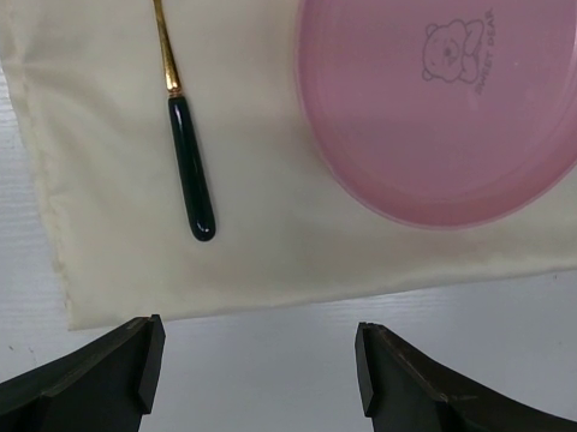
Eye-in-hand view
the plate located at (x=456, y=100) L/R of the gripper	right
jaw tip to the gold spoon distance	152 mm
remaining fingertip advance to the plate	180 mm
